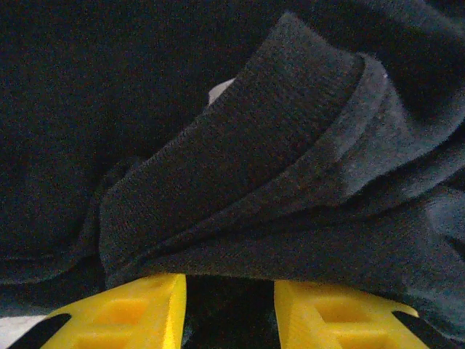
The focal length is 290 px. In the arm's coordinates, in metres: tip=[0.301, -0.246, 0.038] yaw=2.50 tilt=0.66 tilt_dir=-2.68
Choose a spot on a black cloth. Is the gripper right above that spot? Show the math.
Black cloth: pixel (105, 103)
Where the gripper would land: (230, 283)
Gap right in the image ≈ -0.041 m
Gap up in the image ≈ 0.062 m
Image right, in the arm's axes = (cos(yaw), sin(yaw)) = (cos(2.50), sin(2.50)) = (-0.801, 0.598)
Image up, in the arm's axes = (-sin(yaw), cos(yaw)) = (-0.598, -0.801)
Move = gap right × image right + gap up × image up = -0.041 × (-0.801, 0.598) + 0.062 × (-0.598, -0.801) = (-0.004, -0.074) m
Goal = tip + move = (0.301, -0.246) + (-0.004, -0.074) = (0.297, -0.320) m
Distance to move = √((-0.004)² + (-0.074)²) = 0.074 m
Lined up (within 0.02 m)? 0.074 ≥ 0.02, so no
